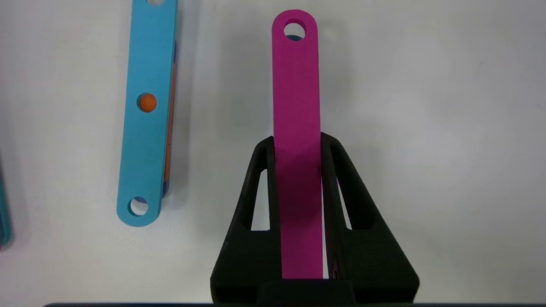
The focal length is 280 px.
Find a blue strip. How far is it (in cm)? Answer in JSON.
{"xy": [152, 18], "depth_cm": 13.0}
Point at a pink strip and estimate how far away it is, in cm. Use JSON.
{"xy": [296, 97], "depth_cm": 12.3}
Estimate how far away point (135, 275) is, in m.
0.15
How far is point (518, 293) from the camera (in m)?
0.17
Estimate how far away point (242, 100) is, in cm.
14.8
